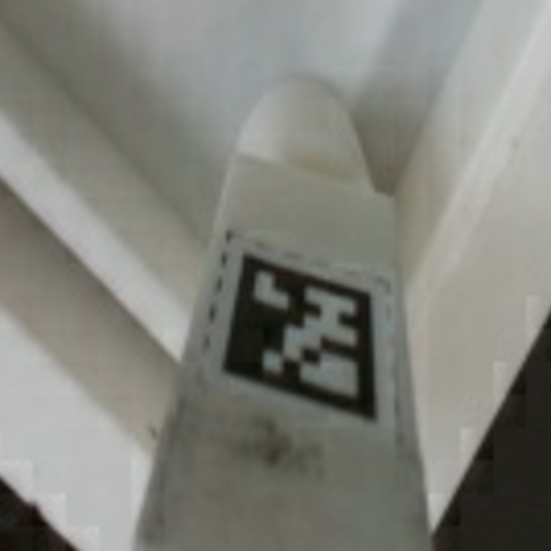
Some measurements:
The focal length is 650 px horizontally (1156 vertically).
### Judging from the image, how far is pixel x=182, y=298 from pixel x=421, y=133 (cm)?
6.0cm

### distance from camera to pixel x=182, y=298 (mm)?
136mm

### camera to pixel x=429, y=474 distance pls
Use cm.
14.3cm

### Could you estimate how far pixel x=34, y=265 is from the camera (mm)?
143mm

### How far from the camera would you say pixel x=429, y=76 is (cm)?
15.0cm

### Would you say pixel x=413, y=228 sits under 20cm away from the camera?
yes

